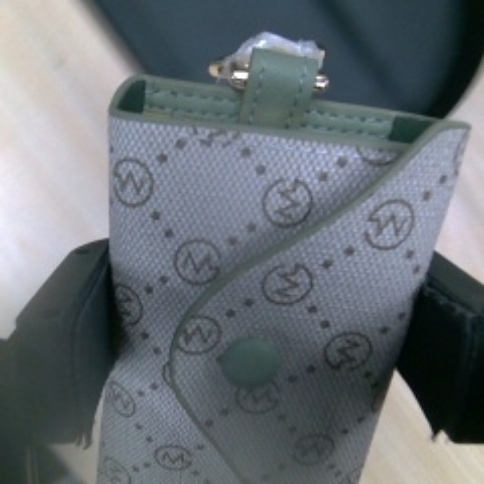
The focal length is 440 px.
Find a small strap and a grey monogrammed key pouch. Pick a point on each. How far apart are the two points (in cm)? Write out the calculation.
Small strap: at (281, 83), depth ≈ 6.8 cm
Grey monogrammed key pouch: at (277, 216), depth ≈ 6.8 cm
Offset across the image ≈ 2.1 cm
Depth offset = 6.8 - 6.8 = 0.0 cm
Straight-line distance = sqrt(offset across the image^2 + depth offset^2) = sqrt(2.1^2 + 0.0^2) = 2.1 cm
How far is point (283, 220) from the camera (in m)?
0.069
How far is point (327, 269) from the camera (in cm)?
6.9
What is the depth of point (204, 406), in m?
0.080
